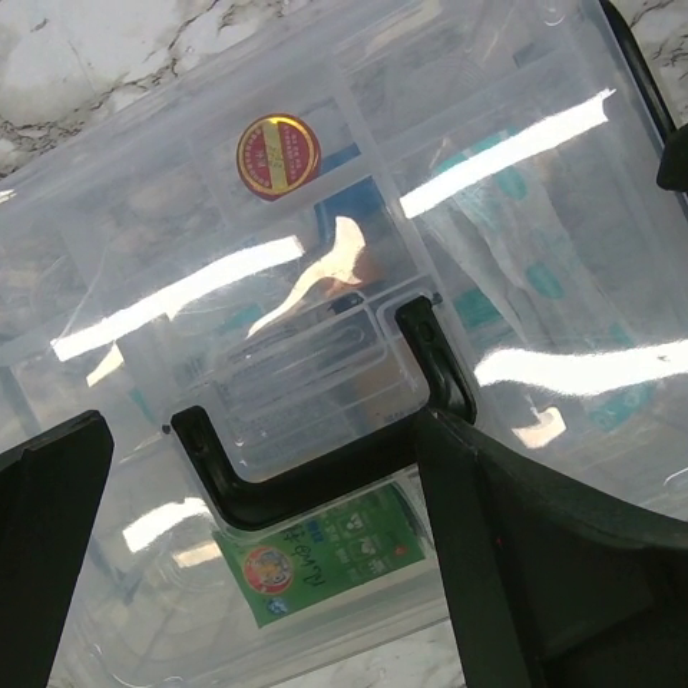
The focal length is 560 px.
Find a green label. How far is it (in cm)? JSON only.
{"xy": [320, 556], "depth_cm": 16.5}
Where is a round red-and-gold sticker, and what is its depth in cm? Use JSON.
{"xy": [280, 152], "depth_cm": 15.5}
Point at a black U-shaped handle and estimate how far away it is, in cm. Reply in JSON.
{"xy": [298, 495], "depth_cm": 15.8}
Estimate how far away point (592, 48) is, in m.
0.14
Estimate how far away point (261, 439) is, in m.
0.16
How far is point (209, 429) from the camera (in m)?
0.16
